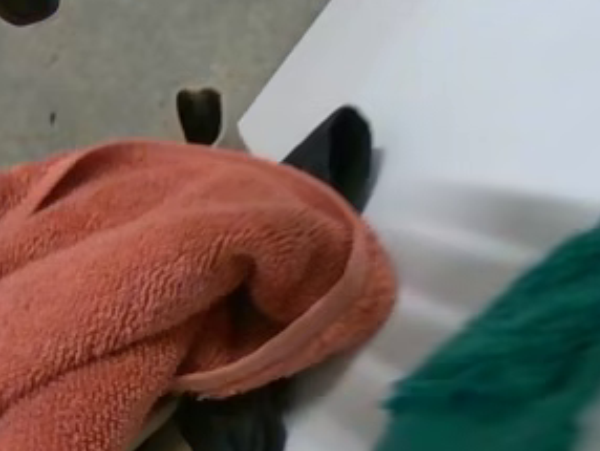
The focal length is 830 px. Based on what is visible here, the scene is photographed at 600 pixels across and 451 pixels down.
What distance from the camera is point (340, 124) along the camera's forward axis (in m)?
0.33

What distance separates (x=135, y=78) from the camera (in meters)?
0.56

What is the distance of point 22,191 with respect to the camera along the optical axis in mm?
321

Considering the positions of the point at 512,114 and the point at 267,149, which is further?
the point at 267,149

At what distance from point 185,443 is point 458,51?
0.20 metres

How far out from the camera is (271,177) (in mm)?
278

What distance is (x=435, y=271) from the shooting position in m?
0.26

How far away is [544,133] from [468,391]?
9.6 centimetres

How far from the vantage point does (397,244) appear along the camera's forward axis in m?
0.28

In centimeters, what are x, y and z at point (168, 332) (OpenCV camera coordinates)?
(-3.8, 3.1, 24.1)

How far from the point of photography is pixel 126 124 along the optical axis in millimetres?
562

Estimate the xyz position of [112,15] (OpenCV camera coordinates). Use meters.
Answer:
(-0.124, -0.139, 0.548)

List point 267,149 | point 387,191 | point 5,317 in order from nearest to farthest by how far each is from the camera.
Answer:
point 5,317, point 387,191, point 267,149

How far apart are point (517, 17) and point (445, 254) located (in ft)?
0.40

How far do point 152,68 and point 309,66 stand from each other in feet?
0.36

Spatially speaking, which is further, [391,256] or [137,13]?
[137,13]

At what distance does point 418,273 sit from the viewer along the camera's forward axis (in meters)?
0.26

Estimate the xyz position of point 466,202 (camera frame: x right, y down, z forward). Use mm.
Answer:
(55, -8, 267)

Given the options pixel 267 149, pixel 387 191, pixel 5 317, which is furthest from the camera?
pixel 267 149

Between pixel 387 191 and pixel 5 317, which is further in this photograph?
pixel 387 191

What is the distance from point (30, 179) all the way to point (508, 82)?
187mm

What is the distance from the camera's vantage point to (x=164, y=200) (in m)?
0.28

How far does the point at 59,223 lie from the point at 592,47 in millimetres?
188
